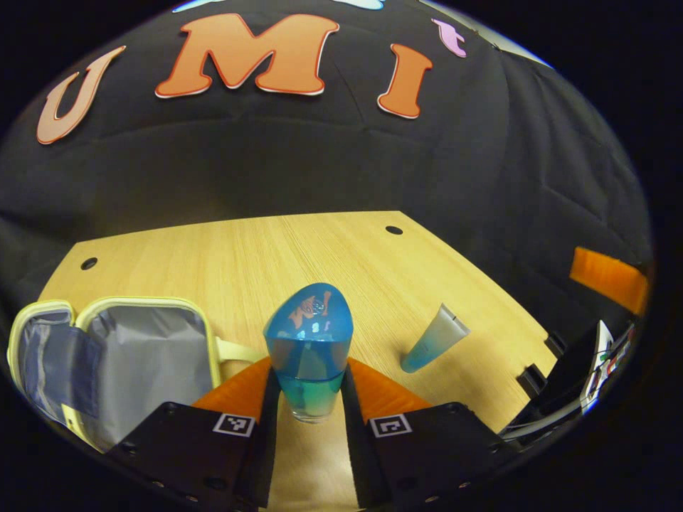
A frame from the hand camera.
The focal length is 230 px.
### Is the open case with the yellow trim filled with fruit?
No, it looks empty.

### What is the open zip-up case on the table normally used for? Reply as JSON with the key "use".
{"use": "storing and carrying small items"}

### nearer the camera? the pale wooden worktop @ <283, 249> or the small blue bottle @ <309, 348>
the small blue bottle

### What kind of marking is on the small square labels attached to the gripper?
They have black-and-white square patterns, like printed marker codes.

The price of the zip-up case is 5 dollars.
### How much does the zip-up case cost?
5 dollars

